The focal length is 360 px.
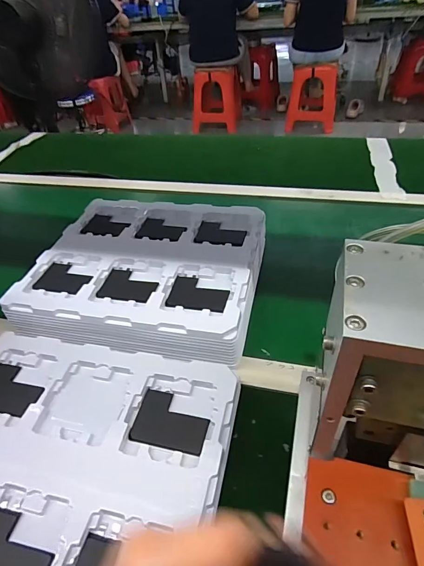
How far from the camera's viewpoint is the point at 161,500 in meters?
0.317

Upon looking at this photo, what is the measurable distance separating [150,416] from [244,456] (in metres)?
0.106

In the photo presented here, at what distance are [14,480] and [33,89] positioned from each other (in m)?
1.122

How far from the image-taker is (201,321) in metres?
0.425

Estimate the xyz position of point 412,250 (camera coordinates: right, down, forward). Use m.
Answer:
(0.117, -0.019, 0.209)

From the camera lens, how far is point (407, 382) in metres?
0.186

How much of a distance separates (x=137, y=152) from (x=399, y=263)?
1050 mm

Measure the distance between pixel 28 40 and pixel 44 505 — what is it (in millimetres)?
1153

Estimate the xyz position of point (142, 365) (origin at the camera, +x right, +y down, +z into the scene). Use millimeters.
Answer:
(-81, 97, 420)

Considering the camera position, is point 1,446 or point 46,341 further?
point 46,341

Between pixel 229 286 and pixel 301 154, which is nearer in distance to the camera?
pixel 229 286

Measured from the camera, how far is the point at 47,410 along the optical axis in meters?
0.391

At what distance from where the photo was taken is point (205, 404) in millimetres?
382

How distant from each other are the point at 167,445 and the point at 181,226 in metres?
0.343

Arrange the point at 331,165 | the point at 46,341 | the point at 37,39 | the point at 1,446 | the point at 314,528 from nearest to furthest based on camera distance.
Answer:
the point at 314,528 < the point at 1,446 < the point at 46,341 < the point at 331,165 < the point at 37,39

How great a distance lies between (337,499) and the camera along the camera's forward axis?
0.237 m

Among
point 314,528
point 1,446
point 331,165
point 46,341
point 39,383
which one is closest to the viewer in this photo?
point 314,528

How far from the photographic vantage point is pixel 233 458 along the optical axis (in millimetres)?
371

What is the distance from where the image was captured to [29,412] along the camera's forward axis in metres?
0.386

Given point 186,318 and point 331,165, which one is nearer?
point 186,318

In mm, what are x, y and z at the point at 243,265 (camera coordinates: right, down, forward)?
(43, -25, 494)

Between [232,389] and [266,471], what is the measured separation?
86 millimetres

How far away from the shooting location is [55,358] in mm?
435
